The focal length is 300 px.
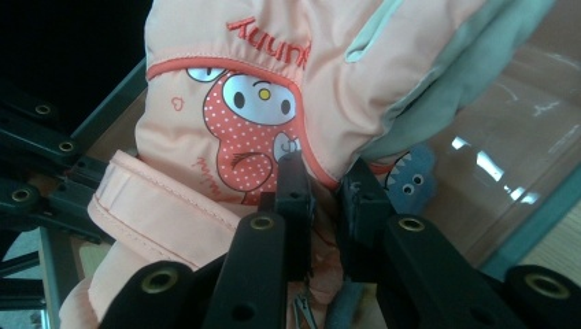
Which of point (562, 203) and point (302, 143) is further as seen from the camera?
point (562, 203)

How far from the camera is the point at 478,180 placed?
155 millimetres

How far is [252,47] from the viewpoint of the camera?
8.6 cm

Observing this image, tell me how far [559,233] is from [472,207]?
35 mm

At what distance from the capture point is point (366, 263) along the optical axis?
78 mm

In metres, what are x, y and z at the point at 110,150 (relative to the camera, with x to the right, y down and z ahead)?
(-0.116, -0.009, 0.191)

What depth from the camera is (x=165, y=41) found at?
87mm

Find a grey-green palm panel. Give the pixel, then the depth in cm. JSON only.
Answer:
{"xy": [472, 62], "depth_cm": 7.6}

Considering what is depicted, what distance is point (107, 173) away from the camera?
0.097 meters

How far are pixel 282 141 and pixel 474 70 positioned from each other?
56 millimetres

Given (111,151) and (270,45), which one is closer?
(270,45)

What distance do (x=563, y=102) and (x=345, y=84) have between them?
14.7 cm

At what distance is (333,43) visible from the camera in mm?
82

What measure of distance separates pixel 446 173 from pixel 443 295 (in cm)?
13.0

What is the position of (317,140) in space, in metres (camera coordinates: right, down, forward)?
(0.008, -0.007, 0.087)

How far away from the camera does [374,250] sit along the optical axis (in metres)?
0.076

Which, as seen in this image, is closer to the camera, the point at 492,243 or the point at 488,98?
the point at 492,243

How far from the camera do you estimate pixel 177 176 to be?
0.090 metres
